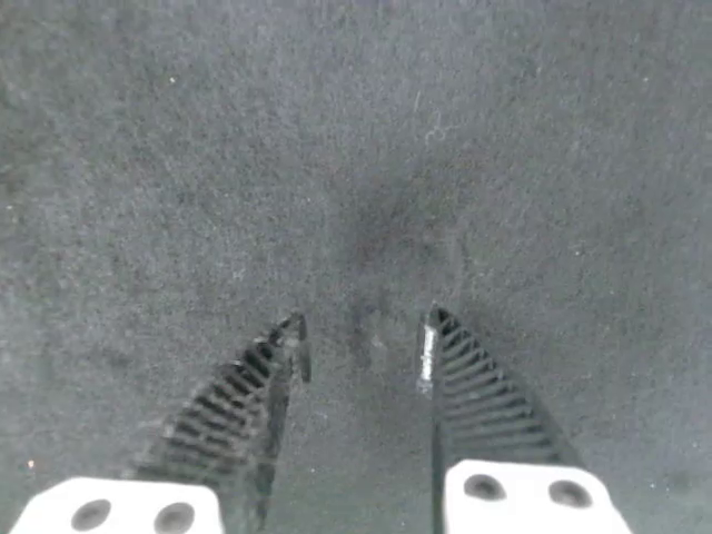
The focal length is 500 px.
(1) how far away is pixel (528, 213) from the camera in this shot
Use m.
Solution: Close to 0.146 m.
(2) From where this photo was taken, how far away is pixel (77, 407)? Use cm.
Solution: About 15.0 cm.
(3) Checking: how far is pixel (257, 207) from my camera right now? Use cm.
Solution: About 13.7 cm from the camera.
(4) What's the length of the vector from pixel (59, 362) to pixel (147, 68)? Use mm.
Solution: Estimated: 86 mm.
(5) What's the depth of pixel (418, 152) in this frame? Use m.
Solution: About 0.137 m.
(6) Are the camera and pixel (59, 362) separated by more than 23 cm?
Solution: no
